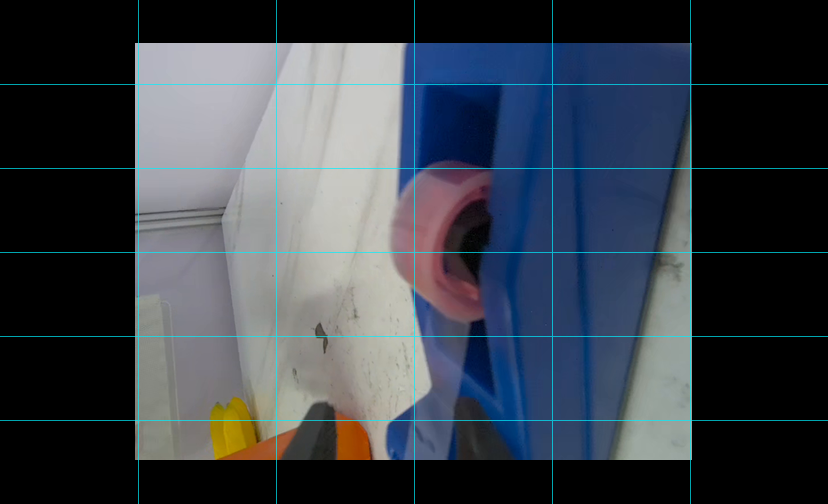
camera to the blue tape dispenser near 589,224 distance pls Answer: about 9.6 cm
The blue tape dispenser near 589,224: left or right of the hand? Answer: right
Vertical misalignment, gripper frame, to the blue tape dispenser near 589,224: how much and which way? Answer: up 3.9 cm
